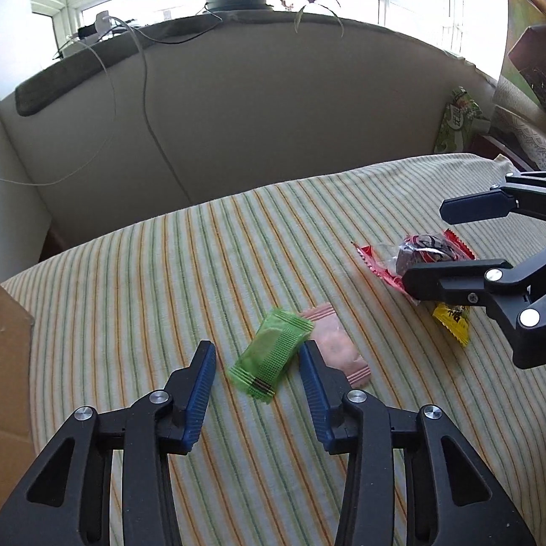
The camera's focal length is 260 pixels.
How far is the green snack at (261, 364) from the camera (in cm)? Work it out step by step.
Actual size ≈ 4.5 cm
Opposite edges: (245, 392), (291, 313)
Size in pixels = √((291 - 245)² + (392 - 313)²) = 91 px
Depth = focal length × actual size / size in pixels = 260 × 4.5 / 91 = 12.9 cm
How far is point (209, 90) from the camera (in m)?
0.38
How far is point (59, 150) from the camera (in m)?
0.34
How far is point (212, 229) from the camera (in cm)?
17.9
